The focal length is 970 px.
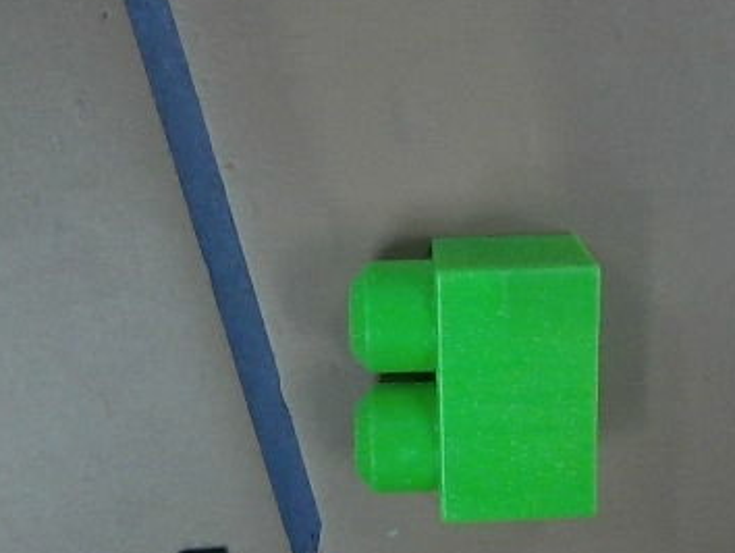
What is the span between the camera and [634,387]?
0.838 ft

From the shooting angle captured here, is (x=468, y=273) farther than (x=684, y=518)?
No

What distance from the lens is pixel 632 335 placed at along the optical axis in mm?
251

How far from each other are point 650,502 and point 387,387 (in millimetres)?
85

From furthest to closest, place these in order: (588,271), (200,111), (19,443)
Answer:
(19,443)
(200,111)
(588,271)

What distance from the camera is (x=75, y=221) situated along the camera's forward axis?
0.806 ft

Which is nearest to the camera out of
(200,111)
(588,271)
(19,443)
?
(588,271)

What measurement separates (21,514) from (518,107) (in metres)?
0.169

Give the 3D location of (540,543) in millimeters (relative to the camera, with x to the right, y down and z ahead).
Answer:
(48, 74, 269)

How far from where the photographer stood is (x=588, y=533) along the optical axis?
0.268 meters

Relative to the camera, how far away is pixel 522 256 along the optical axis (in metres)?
0.226

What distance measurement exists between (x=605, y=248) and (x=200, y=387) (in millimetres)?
111

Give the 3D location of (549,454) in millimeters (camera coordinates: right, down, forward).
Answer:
(42, 41, 225)

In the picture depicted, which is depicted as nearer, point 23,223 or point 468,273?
point 468,273

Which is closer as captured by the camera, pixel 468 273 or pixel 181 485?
pixel 468 273

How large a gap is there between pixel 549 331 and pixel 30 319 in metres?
0.131

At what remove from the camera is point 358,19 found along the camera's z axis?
0.230 metres

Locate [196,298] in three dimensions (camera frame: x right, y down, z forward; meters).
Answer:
(-0.043, 0.005, 0.251)

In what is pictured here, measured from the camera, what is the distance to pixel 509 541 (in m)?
0.269

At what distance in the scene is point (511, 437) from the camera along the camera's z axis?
0.736ft

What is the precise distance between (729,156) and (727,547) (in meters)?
0.111

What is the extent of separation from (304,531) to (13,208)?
11.3 centimetres

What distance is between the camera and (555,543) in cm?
26.9
